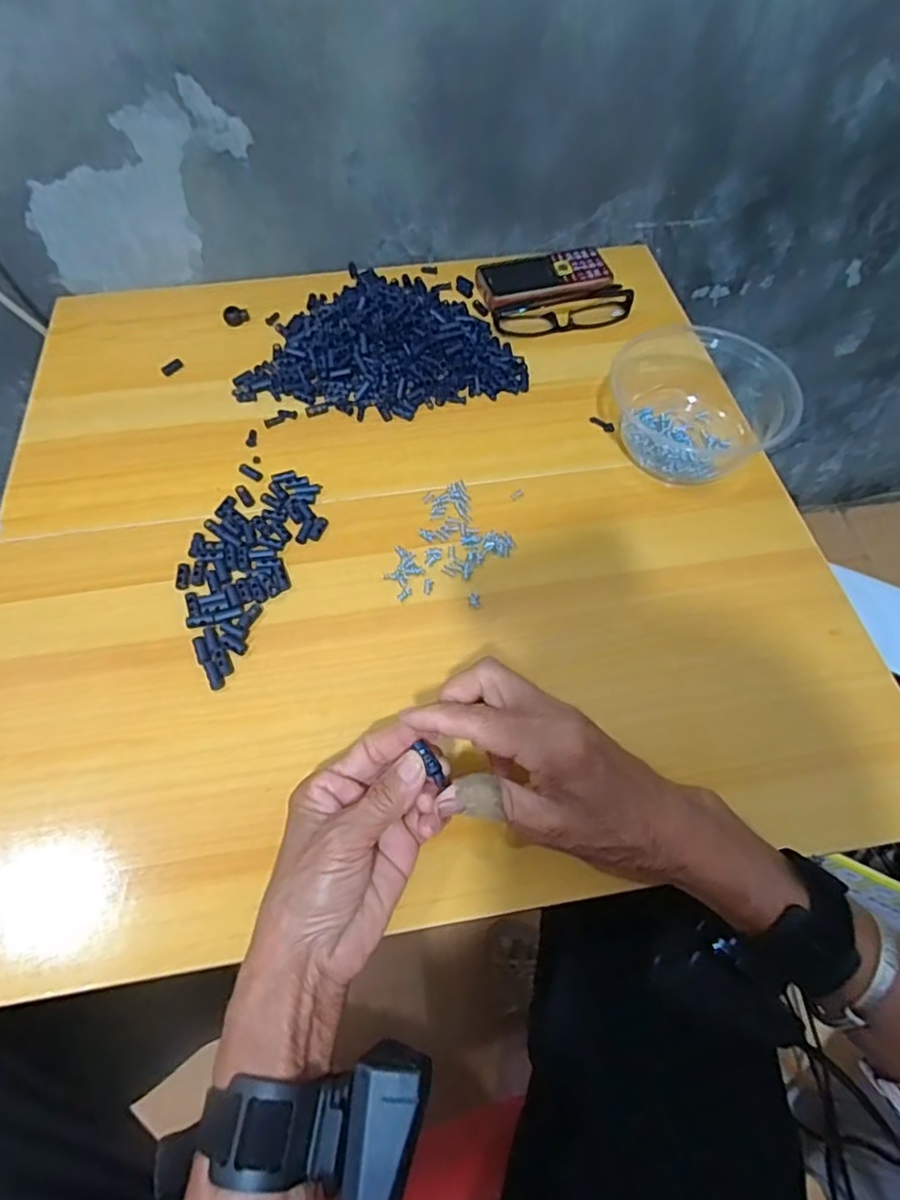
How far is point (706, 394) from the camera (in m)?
0.459
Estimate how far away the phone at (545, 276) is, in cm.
59.8
